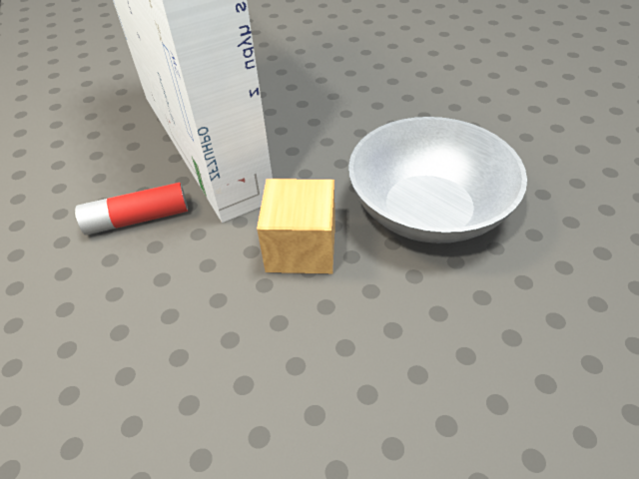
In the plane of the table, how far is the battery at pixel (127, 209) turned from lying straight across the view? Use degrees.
17
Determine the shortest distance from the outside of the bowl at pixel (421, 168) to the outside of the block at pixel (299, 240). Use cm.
1.2
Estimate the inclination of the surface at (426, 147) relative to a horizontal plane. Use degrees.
53
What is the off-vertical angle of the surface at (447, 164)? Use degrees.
49
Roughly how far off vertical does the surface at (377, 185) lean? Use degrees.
50
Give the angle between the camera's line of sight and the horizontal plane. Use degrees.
48
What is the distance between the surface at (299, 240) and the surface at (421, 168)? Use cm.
12.7
